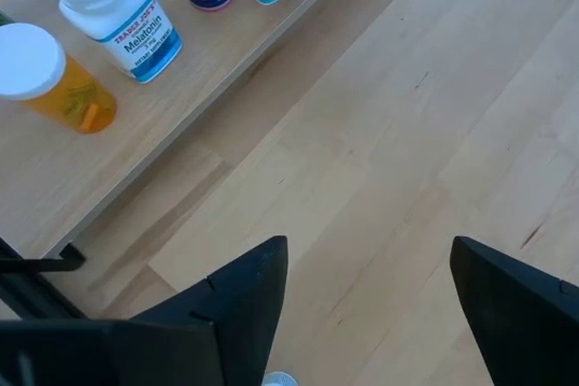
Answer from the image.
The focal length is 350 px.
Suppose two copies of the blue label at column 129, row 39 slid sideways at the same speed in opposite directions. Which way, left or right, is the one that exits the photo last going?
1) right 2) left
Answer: 1) right
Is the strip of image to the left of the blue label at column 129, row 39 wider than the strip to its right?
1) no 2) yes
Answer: 1) no
